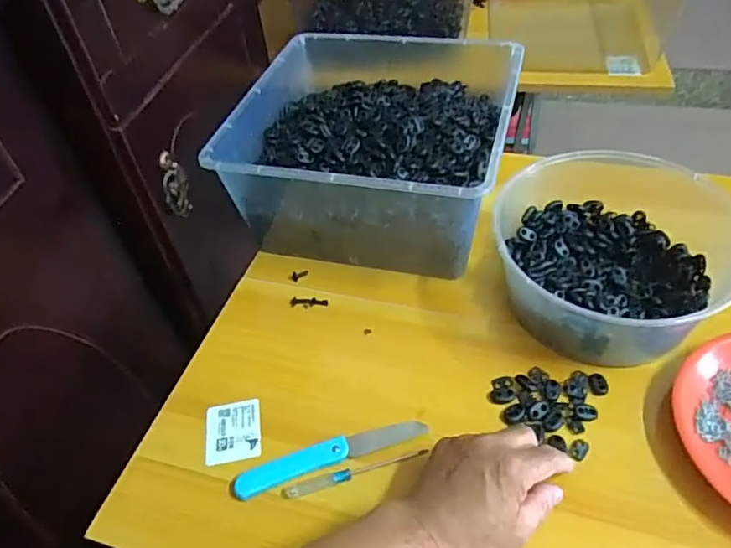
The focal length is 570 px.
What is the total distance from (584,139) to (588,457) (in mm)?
1632

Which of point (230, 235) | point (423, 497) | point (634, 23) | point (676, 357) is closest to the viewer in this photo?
point (423, 497)

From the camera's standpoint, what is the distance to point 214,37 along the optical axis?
2.460ft

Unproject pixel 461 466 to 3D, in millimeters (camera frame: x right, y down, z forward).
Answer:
(72, 144, 428)

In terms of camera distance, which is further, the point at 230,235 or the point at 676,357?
the point at 230,235

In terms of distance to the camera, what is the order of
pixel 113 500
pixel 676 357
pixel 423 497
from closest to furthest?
pixel 423 497, pixel 113 500, pixel 676 357

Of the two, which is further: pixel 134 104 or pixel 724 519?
pixel 134 104

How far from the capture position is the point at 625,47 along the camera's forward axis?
3.090 feet

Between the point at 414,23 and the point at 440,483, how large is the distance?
810 mm

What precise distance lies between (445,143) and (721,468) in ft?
1.282

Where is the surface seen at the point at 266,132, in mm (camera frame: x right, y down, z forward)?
(-121, -172, 701)

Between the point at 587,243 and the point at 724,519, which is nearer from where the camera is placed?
the point at 724,519

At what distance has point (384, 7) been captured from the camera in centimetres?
98.9

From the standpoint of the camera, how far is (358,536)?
0.390 meters

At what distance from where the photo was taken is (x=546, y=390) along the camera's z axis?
20.56 inches

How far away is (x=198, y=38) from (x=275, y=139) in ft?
0.522

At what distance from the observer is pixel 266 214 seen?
0.636 m

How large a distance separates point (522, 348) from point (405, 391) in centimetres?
12.5

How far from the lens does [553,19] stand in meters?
1.046

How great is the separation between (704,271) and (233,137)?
20.06 inches

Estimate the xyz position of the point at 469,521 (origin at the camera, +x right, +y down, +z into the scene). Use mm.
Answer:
(72, 172, 398)

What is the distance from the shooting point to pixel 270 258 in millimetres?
689

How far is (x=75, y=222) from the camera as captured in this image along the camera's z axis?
615 millimetres
